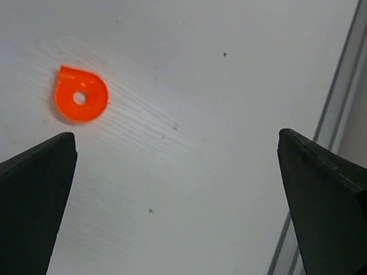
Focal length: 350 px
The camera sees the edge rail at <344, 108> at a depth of 50 cm.
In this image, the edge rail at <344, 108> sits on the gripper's right.
